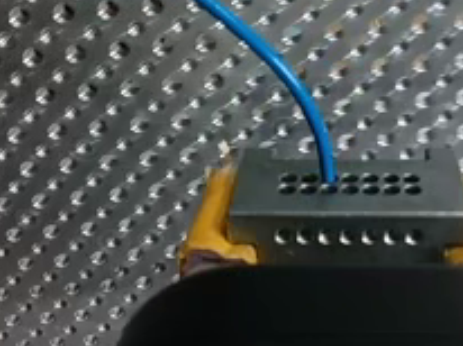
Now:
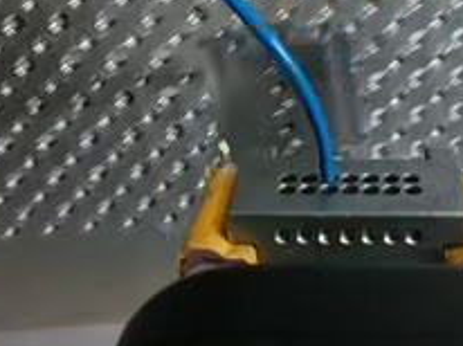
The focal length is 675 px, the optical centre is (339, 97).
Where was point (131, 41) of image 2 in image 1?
[147, 240]
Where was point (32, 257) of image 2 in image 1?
out of view
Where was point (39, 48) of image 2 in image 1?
[72, 247]
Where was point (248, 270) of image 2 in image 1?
on the gripper
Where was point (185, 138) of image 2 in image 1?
hidden
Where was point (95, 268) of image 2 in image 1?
out of view
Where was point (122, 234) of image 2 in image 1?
out of view
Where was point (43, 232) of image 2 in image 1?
out of view
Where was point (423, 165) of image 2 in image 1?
on the gripper
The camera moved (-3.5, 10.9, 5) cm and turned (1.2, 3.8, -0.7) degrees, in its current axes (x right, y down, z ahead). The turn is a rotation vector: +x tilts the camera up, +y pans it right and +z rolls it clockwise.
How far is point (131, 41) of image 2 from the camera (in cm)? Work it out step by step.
Match in image 1: (147, 240)
Lens distortion: small
Corrected for the turn = (147, 240) rotated by (-1.2, -3.8, 0.7) degrees = (95, 255)
Shift in y = 255 - 41 = 214 px
Pixels from centre = 255 - 97 = 158 px
Depth = (focal length · move down - pixels from centre · move ahead) / shift = (675 · 10.9 - 158 · 5) / 214 = (7357.5 - 790) / 214 = 6567.5 / 214 = 30.7 cm
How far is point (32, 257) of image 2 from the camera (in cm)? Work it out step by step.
Match in image 1: out of view, so can't triangulate
Depth ≈ 35.8 cm
